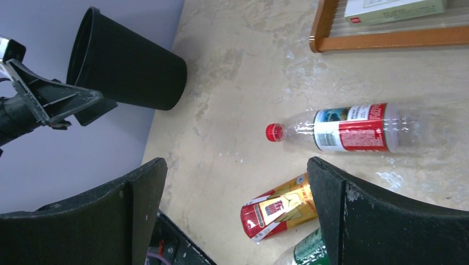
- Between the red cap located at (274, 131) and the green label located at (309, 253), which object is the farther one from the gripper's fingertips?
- the red cap
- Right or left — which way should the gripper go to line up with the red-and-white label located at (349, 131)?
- right
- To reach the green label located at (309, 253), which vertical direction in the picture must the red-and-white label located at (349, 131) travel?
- down
